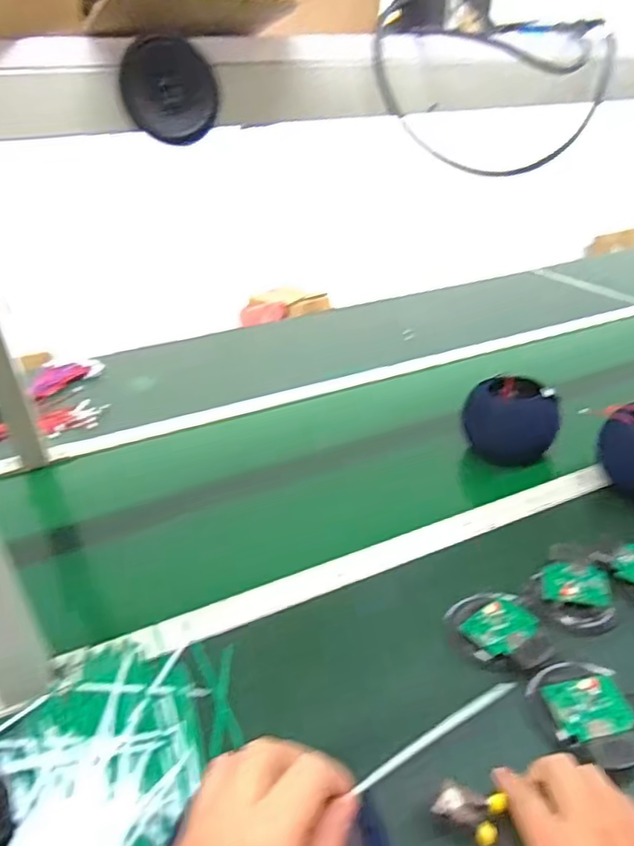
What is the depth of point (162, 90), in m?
0.386
